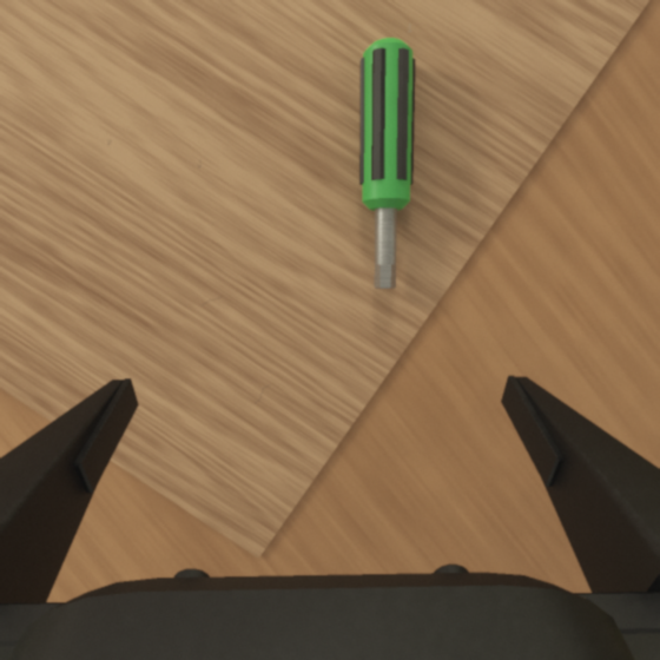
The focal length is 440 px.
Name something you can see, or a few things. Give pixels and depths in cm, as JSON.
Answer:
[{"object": "screwdriver", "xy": [387, 144], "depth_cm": 16.8}]

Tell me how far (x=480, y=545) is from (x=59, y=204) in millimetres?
255

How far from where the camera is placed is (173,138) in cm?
19.4

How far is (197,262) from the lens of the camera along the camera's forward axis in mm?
201

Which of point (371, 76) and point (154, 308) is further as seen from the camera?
point (154, 308)

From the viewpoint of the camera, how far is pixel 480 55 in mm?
179

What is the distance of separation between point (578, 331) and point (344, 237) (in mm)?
110

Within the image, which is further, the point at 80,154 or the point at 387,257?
the point at 80,154

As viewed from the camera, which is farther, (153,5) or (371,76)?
(153,5)

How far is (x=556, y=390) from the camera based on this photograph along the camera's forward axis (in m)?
0.197

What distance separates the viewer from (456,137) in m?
0.184

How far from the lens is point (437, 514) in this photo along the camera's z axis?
210 mm

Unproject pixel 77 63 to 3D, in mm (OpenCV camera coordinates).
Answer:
(-112, -118, 194)

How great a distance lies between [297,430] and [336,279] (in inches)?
2.89

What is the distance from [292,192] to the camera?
7.60 inches

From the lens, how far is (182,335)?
0.677ft

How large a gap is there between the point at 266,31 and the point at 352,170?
0.068 m

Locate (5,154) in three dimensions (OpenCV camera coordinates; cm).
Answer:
(-15.0, -8.1, 20.2)
